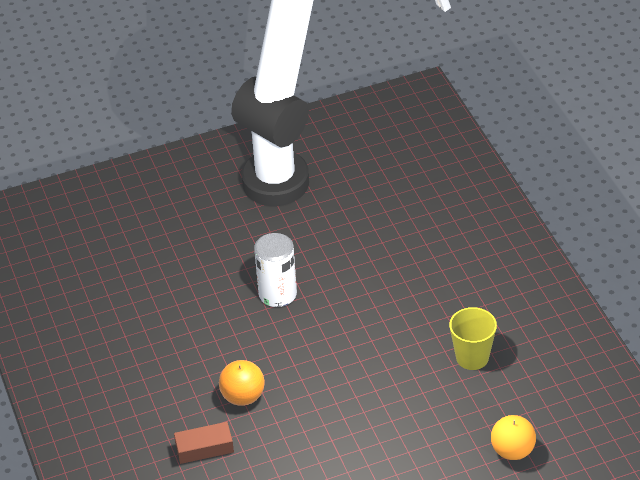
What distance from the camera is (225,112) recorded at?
4.768 meters

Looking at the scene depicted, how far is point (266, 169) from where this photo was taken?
3.454m

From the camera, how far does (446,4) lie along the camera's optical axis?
366.8 centimetres

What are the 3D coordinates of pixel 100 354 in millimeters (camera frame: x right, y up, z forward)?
(-370, -193, 3251)

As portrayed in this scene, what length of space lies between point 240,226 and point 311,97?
54.62 inches

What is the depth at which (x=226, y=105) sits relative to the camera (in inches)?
188.45

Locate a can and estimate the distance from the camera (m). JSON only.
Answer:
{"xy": [275, 269], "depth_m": 3.238}

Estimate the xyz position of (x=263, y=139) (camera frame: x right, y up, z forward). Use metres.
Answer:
(-0.100, 0.177, 3.402)

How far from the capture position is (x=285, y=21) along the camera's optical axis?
327.5cm

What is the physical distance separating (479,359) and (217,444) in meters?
0.456

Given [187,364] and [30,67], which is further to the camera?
[30,67]

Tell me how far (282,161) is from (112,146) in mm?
1333

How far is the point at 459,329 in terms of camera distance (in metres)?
3.193

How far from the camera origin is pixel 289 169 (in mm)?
3470

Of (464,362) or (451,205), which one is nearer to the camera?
(464,362)

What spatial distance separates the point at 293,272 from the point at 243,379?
24.6 cm

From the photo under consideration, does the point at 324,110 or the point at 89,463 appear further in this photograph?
the point at 324,110

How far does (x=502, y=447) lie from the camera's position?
9.907ft
